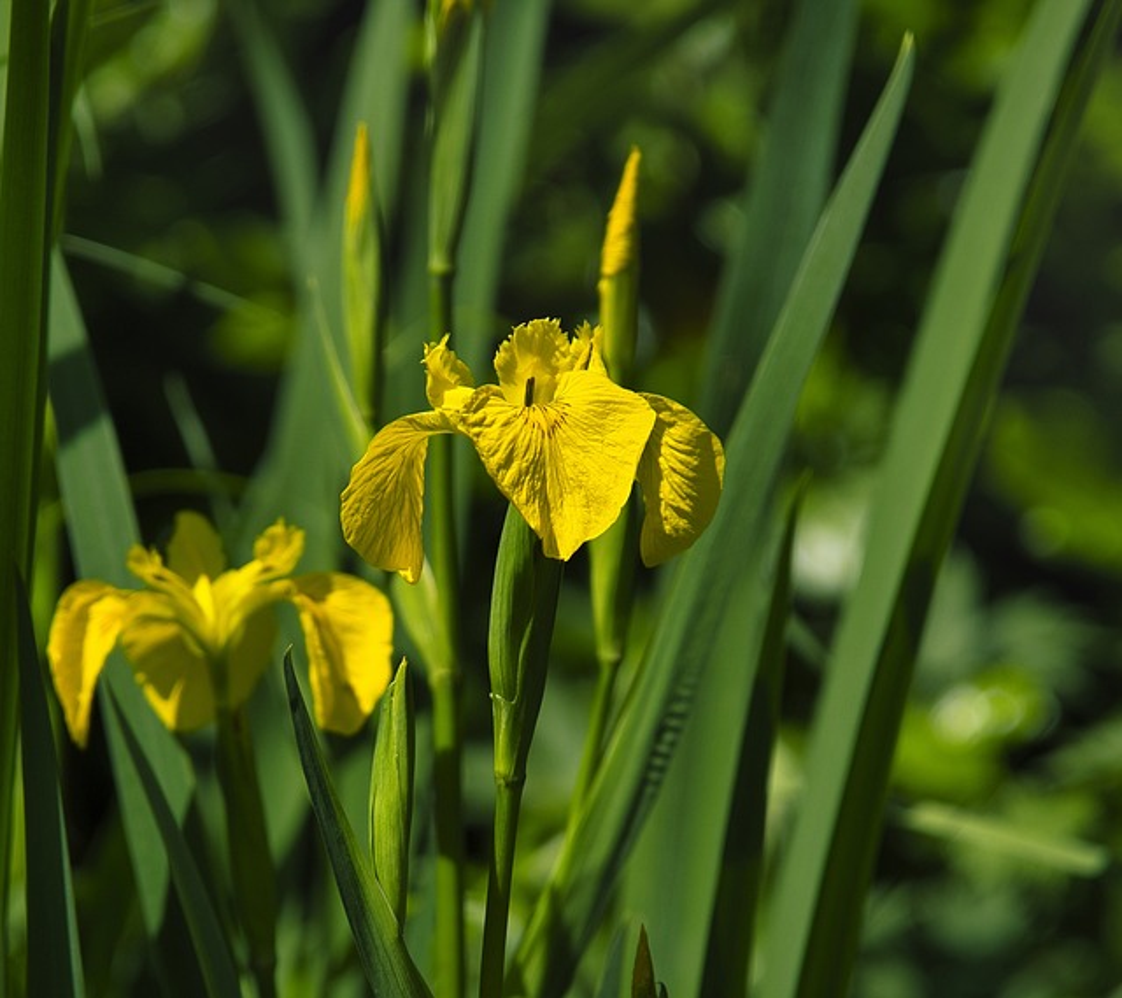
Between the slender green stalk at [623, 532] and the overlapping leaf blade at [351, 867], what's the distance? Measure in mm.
110 mm
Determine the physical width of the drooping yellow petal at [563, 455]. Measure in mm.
39 mm
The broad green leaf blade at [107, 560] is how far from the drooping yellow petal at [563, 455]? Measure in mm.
188 mm
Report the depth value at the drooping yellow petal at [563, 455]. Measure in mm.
463 mm
